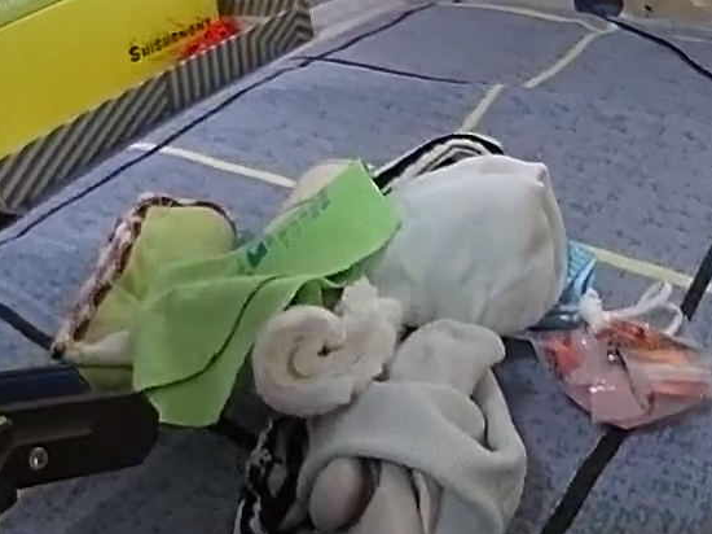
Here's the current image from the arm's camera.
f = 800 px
To bring the green cloth near (x=218, y=320) to the middle of the view, should the image content be dragged left or right?
(A) right (B) left
(A)
If the image were flipped top to bottom before planning, on which side, right or left, would the snack wrapper appear?
(A) right (B) left
(A)
If the camera pans steadily, which direction, right or left, keeps the white cloth near (x=489, y=243) in view the longest?
(A) right (B) left
(A)
